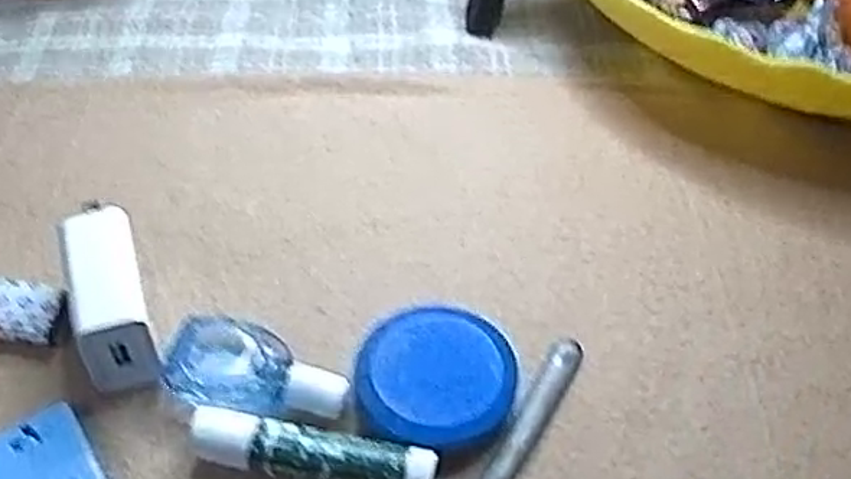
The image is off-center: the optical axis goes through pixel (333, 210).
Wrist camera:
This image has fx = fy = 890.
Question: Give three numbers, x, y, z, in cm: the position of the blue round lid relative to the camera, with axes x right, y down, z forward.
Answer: (2.8, 3.9, 26.2)

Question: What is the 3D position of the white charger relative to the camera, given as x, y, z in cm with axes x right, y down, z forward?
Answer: (-7.0, 1.6, 26.0)

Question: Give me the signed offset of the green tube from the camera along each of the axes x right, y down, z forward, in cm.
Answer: (-0.7, 6.0, 24.3)

